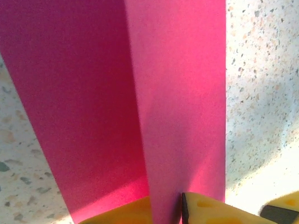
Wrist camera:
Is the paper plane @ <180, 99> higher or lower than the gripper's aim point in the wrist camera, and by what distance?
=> You need 41 mm up.
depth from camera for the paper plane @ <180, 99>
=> 87 mm from the camera.
